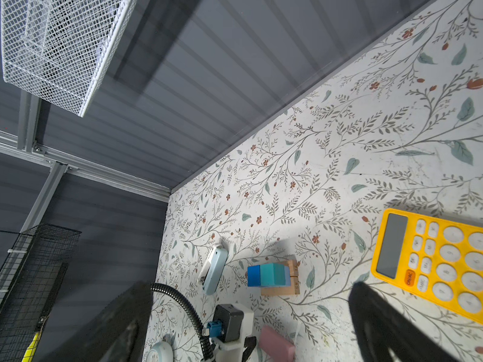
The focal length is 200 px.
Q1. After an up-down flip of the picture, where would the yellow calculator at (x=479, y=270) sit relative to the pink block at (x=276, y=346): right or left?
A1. Right.

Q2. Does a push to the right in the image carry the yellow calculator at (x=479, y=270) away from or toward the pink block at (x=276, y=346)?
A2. Away from.

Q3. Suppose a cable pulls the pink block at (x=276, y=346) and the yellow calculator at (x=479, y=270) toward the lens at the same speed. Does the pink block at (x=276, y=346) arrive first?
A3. No.

